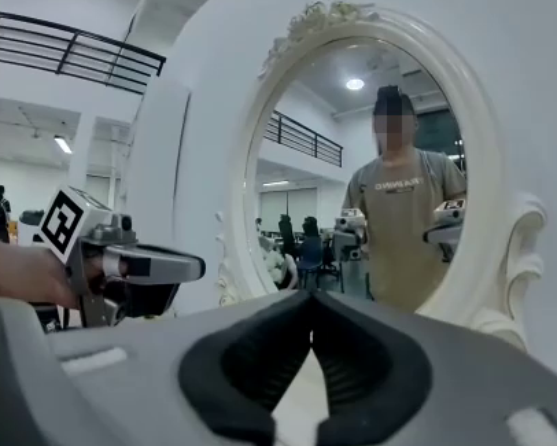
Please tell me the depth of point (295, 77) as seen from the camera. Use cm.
41.3 centimeters
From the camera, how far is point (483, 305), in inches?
6.4 inches
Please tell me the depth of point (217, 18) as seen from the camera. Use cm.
95.4 centimeters
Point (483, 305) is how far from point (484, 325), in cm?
2.5 centimeters
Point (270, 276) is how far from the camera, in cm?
48.7 centimeters
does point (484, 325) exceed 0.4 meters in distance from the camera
no
